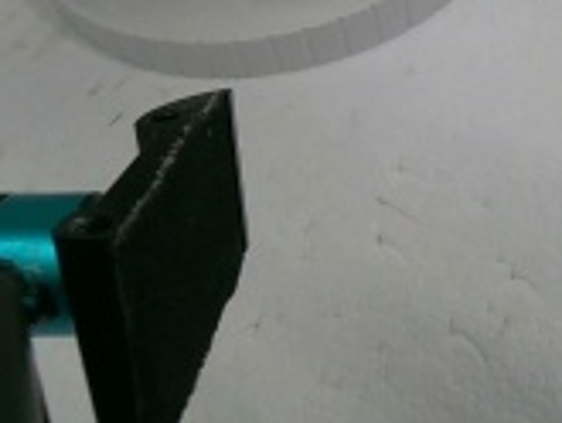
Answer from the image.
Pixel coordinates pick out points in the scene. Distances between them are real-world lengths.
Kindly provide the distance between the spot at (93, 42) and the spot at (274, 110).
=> 6.7 centimetres.
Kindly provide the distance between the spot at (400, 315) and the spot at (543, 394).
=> 3.7 centimetres.
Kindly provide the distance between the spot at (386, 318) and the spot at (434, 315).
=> 1.1 centimetres.
